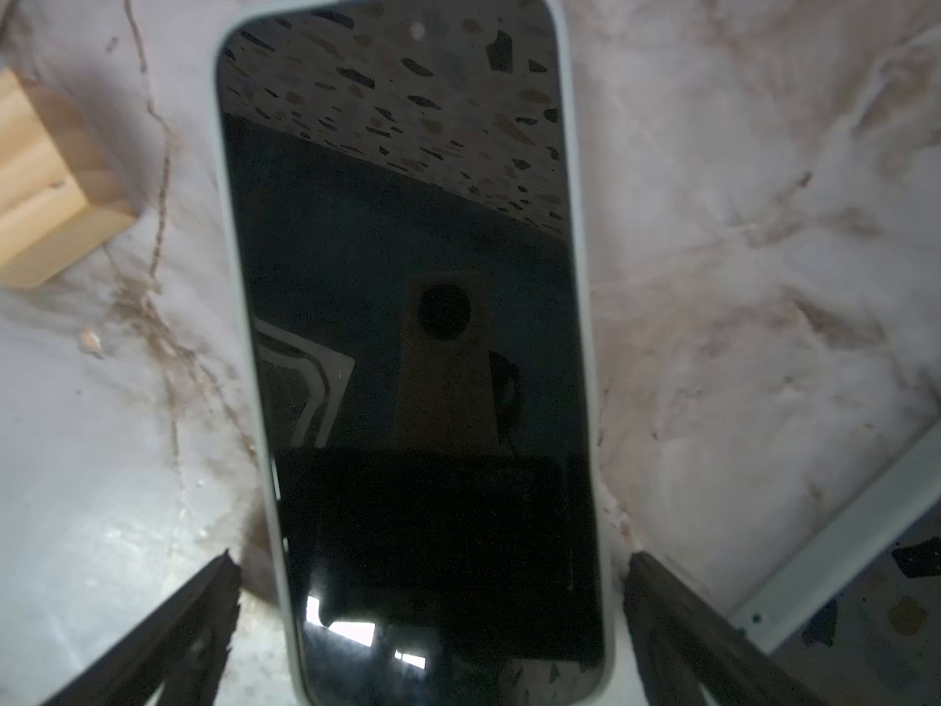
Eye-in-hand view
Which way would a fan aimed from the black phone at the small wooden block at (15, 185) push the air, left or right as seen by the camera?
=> Left
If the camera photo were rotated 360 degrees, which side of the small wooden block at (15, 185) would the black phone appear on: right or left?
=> Right
